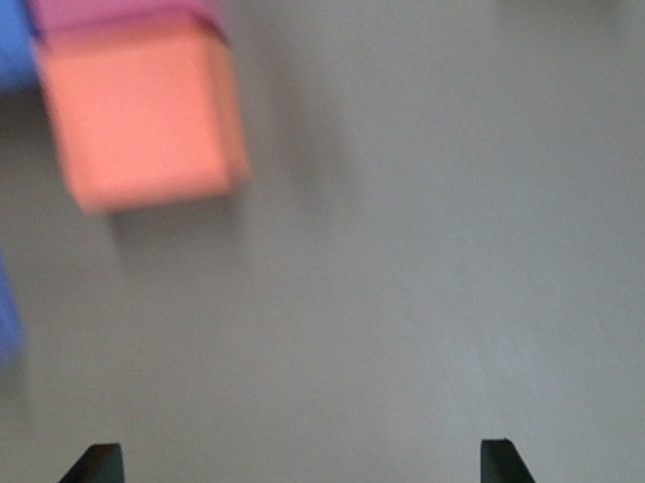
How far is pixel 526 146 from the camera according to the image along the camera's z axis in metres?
0.289

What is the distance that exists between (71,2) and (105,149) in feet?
0.182

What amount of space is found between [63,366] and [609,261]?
28.4 cm

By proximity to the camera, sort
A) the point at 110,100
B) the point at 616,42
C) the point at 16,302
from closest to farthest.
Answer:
the point at 110,100 → the point at 616,42 → the point at 16,302

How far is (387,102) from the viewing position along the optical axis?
0.940 ft

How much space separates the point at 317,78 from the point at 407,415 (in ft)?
0.587

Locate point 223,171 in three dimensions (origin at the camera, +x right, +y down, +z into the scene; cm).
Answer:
(-3.7, -2.7, 23.0)

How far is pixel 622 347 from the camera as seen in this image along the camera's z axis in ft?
1.018

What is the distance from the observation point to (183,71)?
222mm

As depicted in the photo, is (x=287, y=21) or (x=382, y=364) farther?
(x=382, y=364)

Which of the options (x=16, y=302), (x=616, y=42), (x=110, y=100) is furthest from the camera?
(x=16, y=302)

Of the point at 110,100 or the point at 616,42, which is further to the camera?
the point at 616,42

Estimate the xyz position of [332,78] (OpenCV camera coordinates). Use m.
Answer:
(0.005, -0.077, 0.285)

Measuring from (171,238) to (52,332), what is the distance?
0.080 metres

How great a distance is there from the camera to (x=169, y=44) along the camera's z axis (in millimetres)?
223

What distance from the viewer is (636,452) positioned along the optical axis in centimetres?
32.3

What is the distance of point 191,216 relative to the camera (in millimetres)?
299

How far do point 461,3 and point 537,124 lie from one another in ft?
0.222

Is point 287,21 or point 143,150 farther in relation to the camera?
point 287,21

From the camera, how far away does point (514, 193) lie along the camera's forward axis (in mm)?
294

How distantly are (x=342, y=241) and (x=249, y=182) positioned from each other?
54 millimetres

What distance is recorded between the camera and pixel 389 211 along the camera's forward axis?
0.297 metres

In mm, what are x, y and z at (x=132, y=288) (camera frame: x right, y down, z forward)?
(-95, 23, 308)
